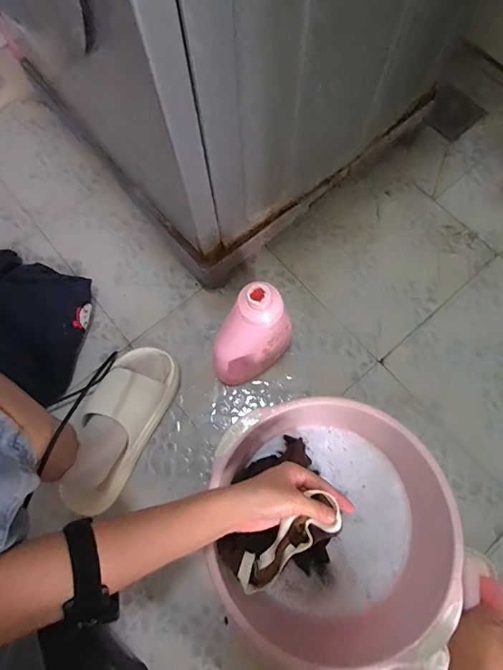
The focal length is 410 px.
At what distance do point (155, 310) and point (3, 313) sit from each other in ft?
0.829

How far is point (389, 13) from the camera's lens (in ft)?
1.499

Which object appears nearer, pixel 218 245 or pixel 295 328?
pixel 218 245

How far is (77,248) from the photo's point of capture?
782 mm

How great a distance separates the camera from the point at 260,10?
0.338 meters

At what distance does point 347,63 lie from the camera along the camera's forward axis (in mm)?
478

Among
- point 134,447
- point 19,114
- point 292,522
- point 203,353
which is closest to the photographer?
point 292,522

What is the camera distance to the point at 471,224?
30.08 inches

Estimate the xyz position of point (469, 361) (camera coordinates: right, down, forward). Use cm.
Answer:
(36.6, 4.4, 69.1)

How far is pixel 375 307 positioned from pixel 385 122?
1.001 feet

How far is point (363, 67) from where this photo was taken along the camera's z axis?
1.655ft

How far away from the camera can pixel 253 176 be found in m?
0.555

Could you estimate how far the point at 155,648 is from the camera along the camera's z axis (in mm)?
590

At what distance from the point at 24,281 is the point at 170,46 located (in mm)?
542

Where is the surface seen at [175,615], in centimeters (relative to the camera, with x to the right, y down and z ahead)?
(-11.0, 40.9, 60.1)

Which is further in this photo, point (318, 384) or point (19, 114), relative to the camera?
point (19, 114)

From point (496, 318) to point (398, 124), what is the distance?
0.383m

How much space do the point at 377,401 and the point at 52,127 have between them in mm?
833

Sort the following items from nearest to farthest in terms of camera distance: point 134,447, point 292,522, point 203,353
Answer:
1. point 292,522
2. point 134,447
3. point 203,353

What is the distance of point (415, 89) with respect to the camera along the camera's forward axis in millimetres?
665

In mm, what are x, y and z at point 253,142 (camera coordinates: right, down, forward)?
(2, -229, 492)

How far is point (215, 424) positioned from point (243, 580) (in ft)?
0.792

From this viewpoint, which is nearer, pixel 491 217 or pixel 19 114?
pixel 491 217
